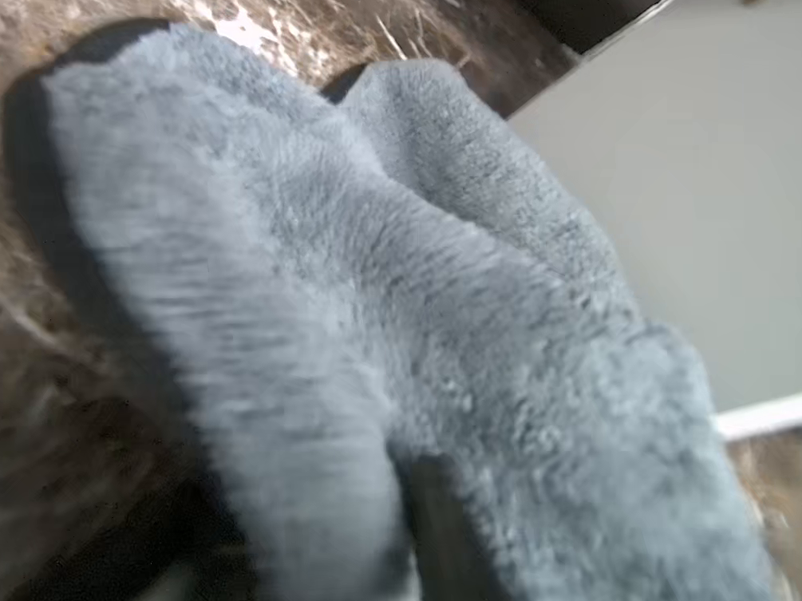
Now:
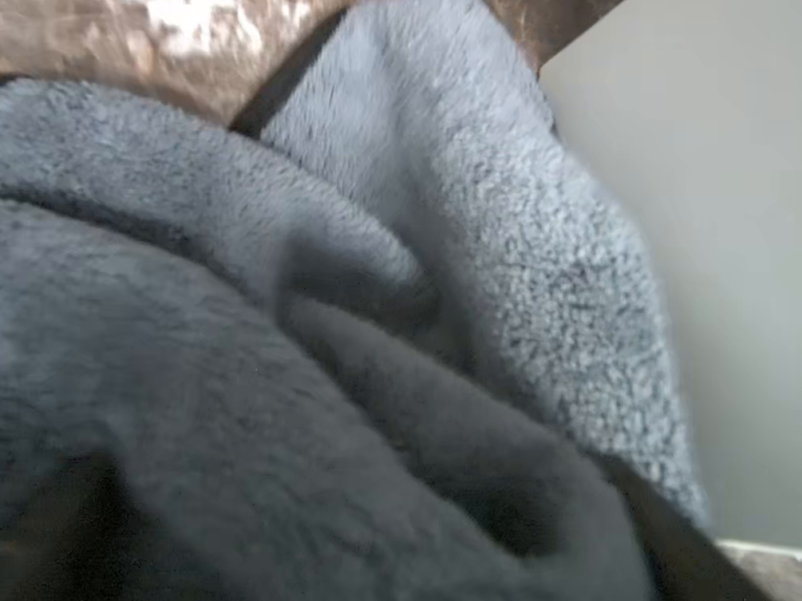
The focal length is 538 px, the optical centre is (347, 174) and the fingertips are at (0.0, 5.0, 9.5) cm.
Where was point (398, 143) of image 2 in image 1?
[412, 162]
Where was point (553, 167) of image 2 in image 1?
[540, 166]
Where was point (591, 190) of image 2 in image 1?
[559, 188]
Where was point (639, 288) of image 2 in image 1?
[602, 241]
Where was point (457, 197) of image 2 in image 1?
[473, 188]
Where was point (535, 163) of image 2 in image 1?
[528, 162]
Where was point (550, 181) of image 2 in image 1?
[541, 173]
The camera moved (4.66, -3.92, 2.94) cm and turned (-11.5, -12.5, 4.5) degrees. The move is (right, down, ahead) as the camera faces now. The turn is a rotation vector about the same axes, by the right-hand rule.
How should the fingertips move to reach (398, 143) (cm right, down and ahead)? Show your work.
Same point in image 1: (412, 162)
Lens distortion: small
Without the rotation = (412, 162) rotated by (11.5, 12.5, -4.5) degrees = (534, 38)
Disparity in x = 534 − 398 = 136 px
Pixels from centre = 534 − 347 = 187 px
Depth = (focal length × move right − pixels from centre × move ahead) ÷ disparity = (538 × 4.66 − 187 × 2.94) ÷ 136 = (2507.08 − 549.78) ÷ 136 = 1957.3 ÷ 136 = 14.4 cm
Right of the camera = (x − centre x) × depth ÷ focal length = (398 − 347) × 14.4 ÷ 538 = 1.4 cm
Down from the camera = (y − centre y) × depth ÷ focal length = (143 − 174) × 14.4 ÷ 538 = -0.8 cm
Offset = (right, down, depth) − fingertips = (1.4, -0.8, 14.4) − (0.0, 5.0, 9.5) = (1.4, -5.8, 4.9) cm
Is that point where the fingertips would close? no
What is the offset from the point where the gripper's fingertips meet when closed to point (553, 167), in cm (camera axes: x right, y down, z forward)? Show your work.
Same point in image 1: (540, 166)
Lens distortion: small
Without the rotation = (540, 166) rotated by (11.5, 12.5, -4.5) degrees = (689, 26)
Disparity in y = 26 − 167 = -141 px
Pixels from centre = 26 − 174 = -148 px
Depth = (focal length × move down − pixels from centre × move ahead) ÷ disparity = (538 × (-3.92) − (-148) × 2.94) ÷ (-141) = (-2108.96 − (-435.12)) ÷ (-141) = -1673.84 ÷ (-141) = 11.9 cm
Right of the camera = (x − centre x) × depth ÷ focal length = (553 − 347) × 11.9 ÷ 538 = 4.6 cm
Down from the camera = (y − centre y) × depth ÷ focal length = (167 − 174) × 11.9 ÷ 538 = -0.2 cm
Offset = (right, down, depth) − fingertips = (4.6, -0.2, 11.9) − (0.0, 5.0, 9.5) = (4.6, -5.2, 2.4) cm
Is that point where the fingertips would close? no
